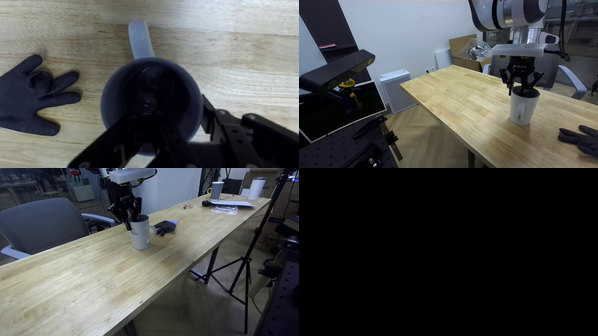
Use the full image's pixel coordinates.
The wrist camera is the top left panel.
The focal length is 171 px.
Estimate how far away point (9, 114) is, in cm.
27.6
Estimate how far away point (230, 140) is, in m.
0.090
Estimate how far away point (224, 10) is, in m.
0.240
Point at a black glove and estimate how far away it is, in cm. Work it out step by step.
Pixel: (20, 98)
Edge pixels: (33, 134), (43, 71)
Apparent span = √((43 − 33)² + (134 − 71)²) = 64 px
True span ≈ 10.6 cm
Distance from the camera = focal length × true span / apparent span = 171 × 10.6 / 64 = 28.3 cm
